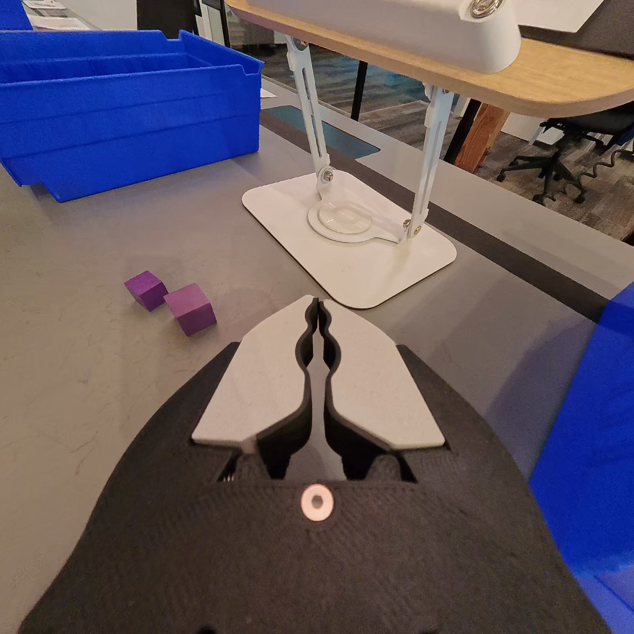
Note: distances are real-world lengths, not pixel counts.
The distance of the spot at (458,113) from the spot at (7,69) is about 4.255 meters.
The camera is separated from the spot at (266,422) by 0.069 meters.
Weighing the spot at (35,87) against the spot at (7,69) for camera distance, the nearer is the spot at (35,87).
